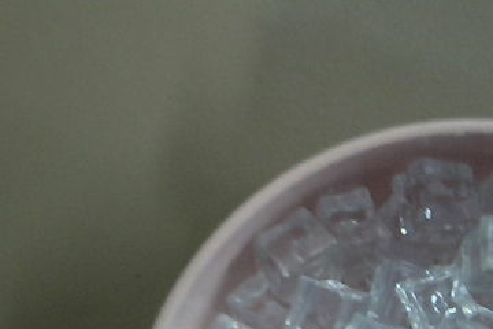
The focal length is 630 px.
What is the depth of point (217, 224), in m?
0.282
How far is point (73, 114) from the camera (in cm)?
28.3
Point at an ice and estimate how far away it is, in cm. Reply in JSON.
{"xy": [291, 248], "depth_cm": 23.3}
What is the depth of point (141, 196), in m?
0.283
